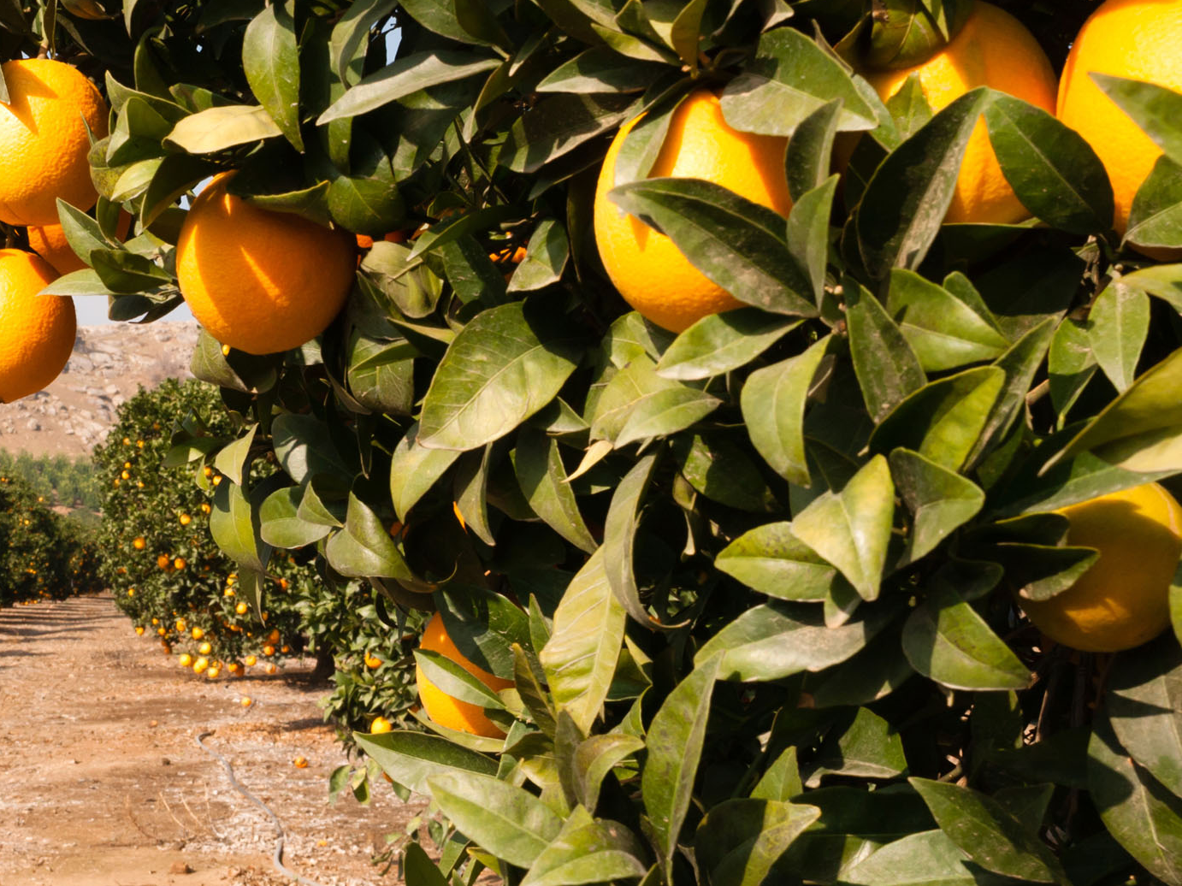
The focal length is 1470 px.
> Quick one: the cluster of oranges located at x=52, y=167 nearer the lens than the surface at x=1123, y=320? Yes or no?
No.
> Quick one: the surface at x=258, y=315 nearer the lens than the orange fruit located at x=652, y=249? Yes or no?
No.
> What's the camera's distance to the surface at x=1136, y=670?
The range from the camera to the surface at x=1136, y=670 is 49.3 cm.
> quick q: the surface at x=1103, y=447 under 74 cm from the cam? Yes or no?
Yes.
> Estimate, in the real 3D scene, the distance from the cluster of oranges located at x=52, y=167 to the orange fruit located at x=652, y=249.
As the crow flies, the cluster of oranges located at x=52, y=167 to the orange fruit located at x=652, y=249 is 37.6 cm.
